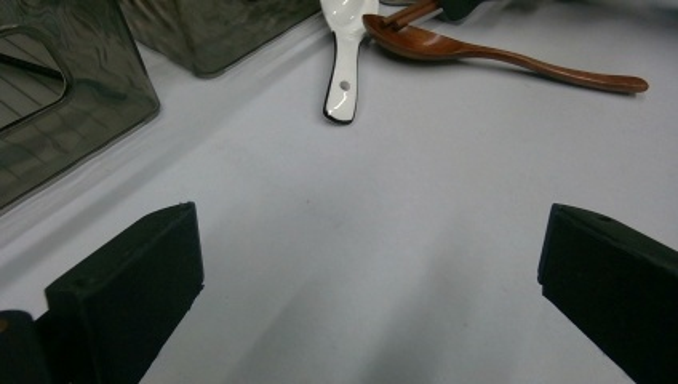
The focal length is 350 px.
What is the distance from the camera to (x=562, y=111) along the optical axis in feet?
0.682

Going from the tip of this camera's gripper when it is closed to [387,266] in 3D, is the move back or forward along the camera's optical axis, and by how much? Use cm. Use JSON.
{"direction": "forward", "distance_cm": 2.9}

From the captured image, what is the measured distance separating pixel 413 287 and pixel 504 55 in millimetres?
168

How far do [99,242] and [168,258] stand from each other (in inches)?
3.62

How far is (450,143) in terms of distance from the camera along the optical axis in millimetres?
186

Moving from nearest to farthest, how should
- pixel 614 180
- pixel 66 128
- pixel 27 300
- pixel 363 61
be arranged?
pixel 27 300 < pixel 66 128 < pixel 614 180 < pixel 363 61

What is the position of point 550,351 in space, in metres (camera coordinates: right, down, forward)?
(0.078, 0.059, 0.126)

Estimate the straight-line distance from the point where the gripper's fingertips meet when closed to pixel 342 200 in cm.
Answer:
4.7

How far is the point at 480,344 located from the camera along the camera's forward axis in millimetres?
125

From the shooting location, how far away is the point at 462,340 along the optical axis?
0.414 ft

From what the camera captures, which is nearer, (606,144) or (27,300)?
(27,300)

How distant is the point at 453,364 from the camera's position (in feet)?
0.397

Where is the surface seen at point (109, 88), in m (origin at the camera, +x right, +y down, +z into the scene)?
(-0.103, -0.046, 0.155)

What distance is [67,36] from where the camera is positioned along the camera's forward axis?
0.131 m

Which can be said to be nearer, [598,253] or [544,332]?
[598,253]

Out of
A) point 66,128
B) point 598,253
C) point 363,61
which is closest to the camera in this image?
point 598,253

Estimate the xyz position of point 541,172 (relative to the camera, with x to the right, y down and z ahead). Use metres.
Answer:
(0.105, -0.010, 0.177)

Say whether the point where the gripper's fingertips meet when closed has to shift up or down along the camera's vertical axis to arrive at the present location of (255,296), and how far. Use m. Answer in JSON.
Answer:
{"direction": "down", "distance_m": 0.033}

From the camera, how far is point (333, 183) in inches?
6.48

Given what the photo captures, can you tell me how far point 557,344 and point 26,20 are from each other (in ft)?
0.727

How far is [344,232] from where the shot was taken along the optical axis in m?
0.149

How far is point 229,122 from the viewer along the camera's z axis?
18.5 cm

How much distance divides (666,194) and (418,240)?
136mm

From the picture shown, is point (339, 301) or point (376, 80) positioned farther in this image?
point (376, 80)

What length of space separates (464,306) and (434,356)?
0.076 feet

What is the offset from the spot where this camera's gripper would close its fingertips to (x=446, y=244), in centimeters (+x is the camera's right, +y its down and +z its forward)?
(3.7, 1.6, 3.7)

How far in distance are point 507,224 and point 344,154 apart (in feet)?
0.274
